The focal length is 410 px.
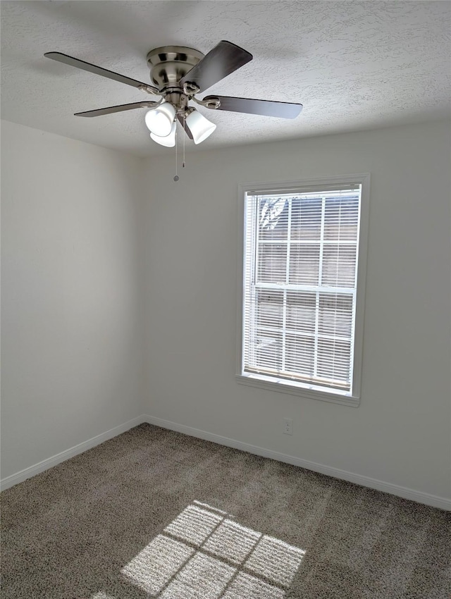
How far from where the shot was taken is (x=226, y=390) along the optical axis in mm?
3465

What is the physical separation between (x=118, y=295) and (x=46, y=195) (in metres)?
1.03

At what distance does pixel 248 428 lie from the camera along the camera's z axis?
338 cm

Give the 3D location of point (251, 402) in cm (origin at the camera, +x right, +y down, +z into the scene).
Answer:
(22, 84, 335)

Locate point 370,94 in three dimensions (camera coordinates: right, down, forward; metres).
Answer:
(0.73, -1.04, 2.07)

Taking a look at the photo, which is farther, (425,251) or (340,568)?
(425,251)

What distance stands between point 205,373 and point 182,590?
174 centimetres

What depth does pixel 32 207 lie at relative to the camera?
2859 millimetres

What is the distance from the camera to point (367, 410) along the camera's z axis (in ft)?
9.41

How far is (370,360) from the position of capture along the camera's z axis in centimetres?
283

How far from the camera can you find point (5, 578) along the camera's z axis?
80.2 inches

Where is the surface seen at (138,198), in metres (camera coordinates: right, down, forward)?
(-0.79, -0.92, 3.73)

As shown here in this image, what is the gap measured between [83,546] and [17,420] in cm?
104

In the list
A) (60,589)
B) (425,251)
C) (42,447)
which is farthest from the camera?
(42,447)

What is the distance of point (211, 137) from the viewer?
2945 mm

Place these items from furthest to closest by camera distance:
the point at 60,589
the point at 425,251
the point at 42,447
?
1. the point at 42,447
2. the point at 425,251
3. the point at 60,589

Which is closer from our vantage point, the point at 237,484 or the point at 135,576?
the point at 135,576

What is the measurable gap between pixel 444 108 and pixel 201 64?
1.63 m

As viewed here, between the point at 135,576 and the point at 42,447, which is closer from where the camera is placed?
the point at 135,576

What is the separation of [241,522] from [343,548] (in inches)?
23.7

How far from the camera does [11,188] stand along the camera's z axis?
8.93 ft

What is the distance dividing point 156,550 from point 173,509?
1.21 feet

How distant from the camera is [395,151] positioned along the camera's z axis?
264 centimetres
